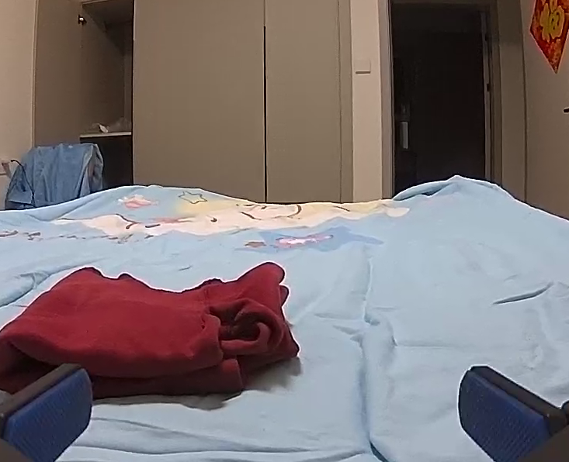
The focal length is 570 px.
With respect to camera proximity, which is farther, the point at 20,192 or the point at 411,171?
the point at 411,171

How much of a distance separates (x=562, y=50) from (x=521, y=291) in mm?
2313

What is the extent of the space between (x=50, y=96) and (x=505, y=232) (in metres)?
3.141

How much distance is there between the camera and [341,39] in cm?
321.5

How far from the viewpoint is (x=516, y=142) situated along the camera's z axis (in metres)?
4.253

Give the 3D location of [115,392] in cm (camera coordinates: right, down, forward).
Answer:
(-12.6, 12.1, 40.5)

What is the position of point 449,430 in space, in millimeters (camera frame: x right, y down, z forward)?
(108, 131, 351)

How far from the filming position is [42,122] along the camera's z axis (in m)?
3.294

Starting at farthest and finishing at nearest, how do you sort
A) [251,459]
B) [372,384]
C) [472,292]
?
[472,292] → [372,384] → [251,459]

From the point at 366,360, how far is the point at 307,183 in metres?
2.874

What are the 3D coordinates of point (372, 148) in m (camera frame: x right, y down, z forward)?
(0.507, -0.473, 3.246)

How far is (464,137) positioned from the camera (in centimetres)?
475.8

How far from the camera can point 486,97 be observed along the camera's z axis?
457.9 cm

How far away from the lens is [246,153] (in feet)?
11.058

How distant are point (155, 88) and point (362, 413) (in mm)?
3332

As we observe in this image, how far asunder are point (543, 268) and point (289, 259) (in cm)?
39.3

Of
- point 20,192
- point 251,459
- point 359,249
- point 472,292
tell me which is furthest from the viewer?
point 20,192

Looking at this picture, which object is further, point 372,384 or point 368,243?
point 368,243

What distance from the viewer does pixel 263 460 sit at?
1.067 ft

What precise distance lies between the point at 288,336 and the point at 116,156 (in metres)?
3.451

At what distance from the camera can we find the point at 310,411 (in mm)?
395

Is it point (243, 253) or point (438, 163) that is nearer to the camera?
point (243, 253)

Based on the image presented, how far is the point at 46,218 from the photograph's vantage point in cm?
156.5
